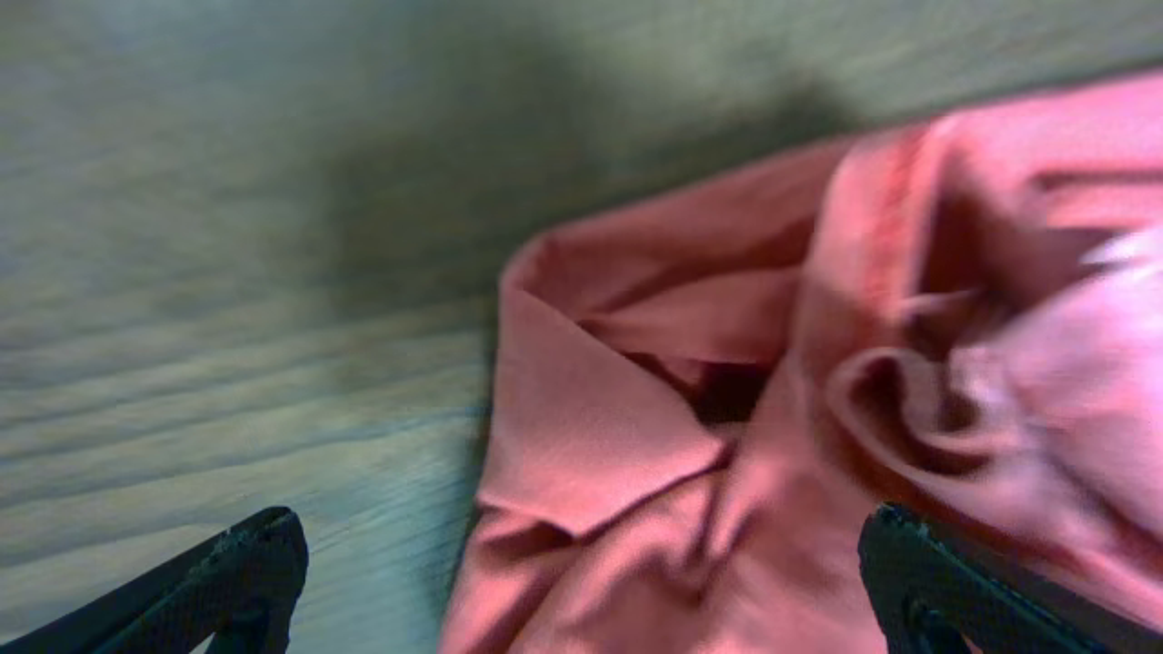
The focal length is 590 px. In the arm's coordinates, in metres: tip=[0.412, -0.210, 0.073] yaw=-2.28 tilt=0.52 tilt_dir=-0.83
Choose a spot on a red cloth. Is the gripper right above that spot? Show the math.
Red cloth: at (720, 378)
Where the gripper would land: (564, 464)
Offset right in the image ≈ 0.047 m
Offset up in the image ≈ 0.023 m
Image right, in the arm's axes = (cos(yaw), sin(yaw)) = (cos(-2.28), sin(-2.28)) = (-0.651, -0.759)
Image up, in the arm's axes = (-sin(yaw), cos(yaw)) = (0.759, -0.651)
Move = offset right * image right + offset up * image up = 0.047 * (-0.651, -0.759) + 0.023 * (0.759, -0.651) = (-0.013, -0.051) m
Goal = tip + move = (0.412, -0.210) + (-0.013, -0.051) = (0.399, -0.261) m
Length of the move = sqrt((-0.013)^2 + (-0.051)^2) = 0.053 m
Lined up (within 0.02 m)? 0.053 >= 0.02, so no
